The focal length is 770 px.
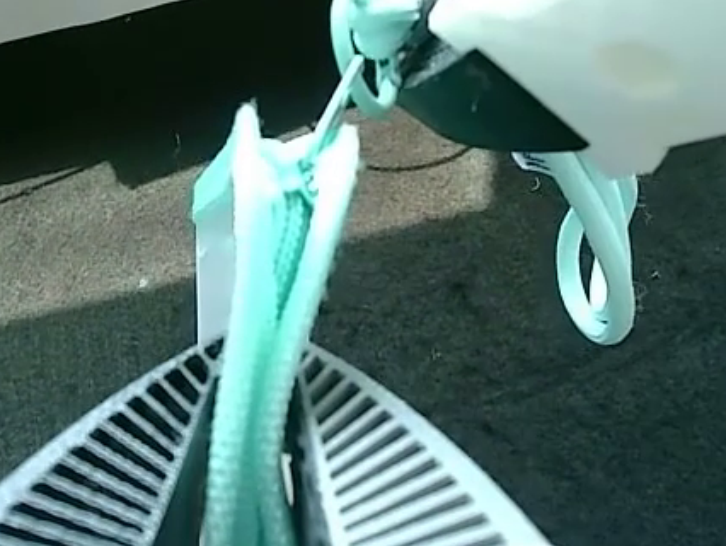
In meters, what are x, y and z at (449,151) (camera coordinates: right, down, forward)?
(0.043, -0.061, 0.387)

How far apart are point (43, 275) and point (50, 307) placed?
0.69 inches

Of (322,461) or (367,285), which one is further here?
(367,285)

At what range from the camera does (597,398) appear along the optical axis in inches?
13.00

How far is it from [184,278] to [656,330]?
0.206m

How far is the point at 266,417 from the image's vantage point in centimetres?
11.3

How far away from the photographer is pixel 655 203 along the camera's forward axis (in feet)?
1.246

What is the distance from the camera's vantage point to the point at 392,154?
15.09 inches

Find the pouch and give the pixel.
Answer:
(282, 229)

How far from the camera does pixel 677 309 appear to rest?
0.352 m

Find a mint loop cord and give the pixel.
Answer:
(593, 265)

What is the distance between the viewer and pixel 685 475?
1.039 feet

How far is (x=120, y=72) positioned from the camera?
40.8cm

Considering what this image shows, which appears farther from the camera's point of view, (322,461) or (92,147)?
(92,147)

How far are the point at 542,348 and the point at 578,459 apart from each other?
47 mm

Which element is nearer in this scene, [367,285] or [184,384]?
[184,384]

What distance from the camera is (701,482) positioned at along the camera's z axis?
1.035ft

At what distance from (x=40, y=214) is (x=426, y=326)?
188mm

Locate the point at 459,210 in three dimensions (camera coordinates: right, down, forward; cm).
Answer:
(4.5, -3.0, 37.0)
